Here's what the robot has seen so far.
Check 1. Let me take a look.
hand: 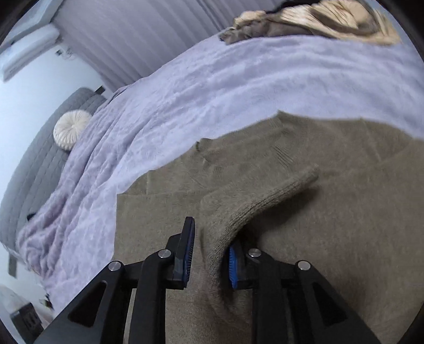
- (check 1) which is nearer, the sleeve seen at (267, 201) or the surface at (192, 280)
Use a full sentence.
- From the camera's viewpoint, the closer of the sleeve seen at (267, 201) and the surface at (192, 280) is the sleeve seen at (267, 201).
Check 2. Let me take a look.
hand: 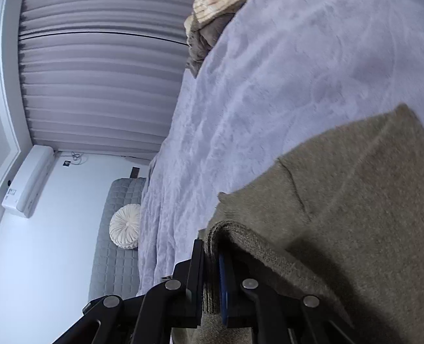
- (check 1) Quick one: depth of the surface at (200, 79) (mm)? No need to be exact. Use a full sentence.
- Measured from the camera, the surface at (200, 79) is 424 mm away.
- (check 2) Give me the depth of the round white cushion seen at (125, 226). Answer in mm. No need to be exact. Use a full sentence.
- Relative to the camera, the round white cushion seen at (125, 226) sits at a depth of 1364 mm.
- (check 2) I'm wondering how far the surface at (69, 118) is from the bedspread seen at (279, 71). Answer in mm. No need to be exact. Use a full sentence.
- Measured in 3D, the distance from the bedspread seen at (279, 71) to the surface at (69, 118) is 2287 mm.
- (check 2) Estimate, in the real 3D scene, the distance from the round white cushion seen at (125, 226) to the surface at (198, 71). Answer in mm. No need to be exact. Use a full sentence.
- The direct distance between the round white cushion seen at (125, 226) and the surface at (198, 71) works out to 1226 mm.
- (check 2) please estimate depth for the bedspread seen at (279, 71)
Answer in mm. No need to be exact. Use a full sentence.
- From the lens, the bedspread seen at (279, 71) is about 152 mm away.
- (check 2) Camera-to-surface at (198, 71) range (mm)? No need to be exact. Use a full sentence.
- The surface at (198, 71) lies at roughly 589 mm from the camera.
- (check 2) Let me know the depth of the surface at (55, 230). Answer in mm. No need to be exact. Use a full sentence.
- The surface at (55, 230) sits 1410 mm from the camera.
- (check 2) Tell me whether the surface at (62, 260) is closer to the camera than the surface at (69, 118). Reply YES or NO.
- YES.
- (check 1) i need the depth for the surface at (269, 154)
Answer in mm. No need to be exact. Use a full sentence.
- The surface at (269, 154) has a depth from the camera of 173 mm.
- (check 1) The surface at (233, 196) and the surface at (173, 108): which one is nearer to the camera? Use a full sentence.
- Of the surface at (233, 196) and the surface at (173, 108), the lower depth value goes to the surface at (233, 196).
